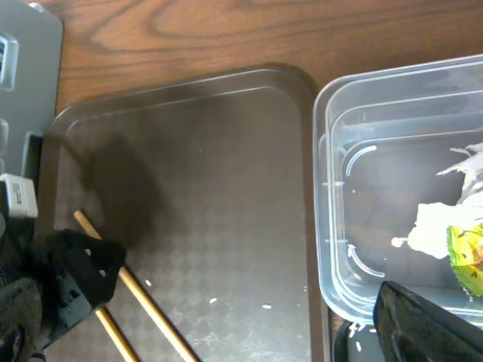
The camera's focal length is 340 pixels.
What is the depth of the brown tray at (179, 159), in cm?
32.8
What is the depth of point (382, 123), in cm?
25.4
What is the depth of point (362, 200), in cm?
26.4
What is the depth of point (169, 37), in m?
0.366
